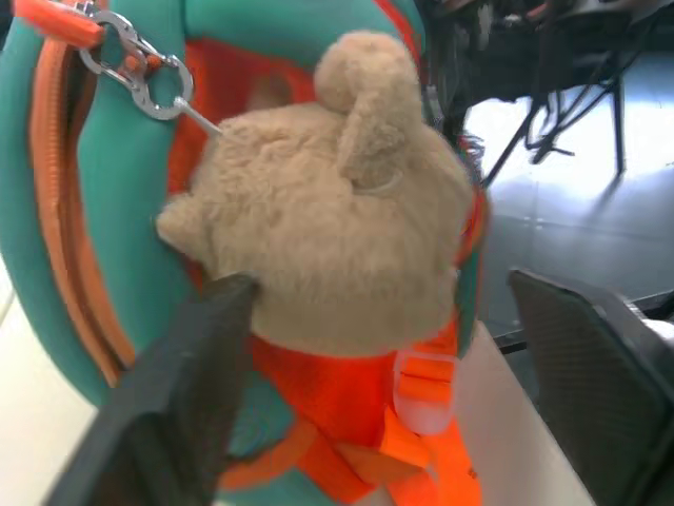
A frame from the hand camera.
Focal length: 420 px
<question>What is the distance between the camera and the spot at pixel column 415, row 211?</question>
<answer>3.9 inches.</answer>
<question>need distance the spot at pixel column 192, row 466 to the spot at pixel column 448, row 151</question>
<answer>3.5 inches.</answer>
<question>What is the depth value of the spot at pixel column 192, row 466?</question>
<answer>2.7 inches.</answer>
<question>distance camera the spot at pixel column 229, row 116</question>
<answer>4.7 inches.</answer>
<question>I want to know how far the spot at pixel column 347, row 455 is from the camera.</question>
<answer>7.3 inches.</answer>
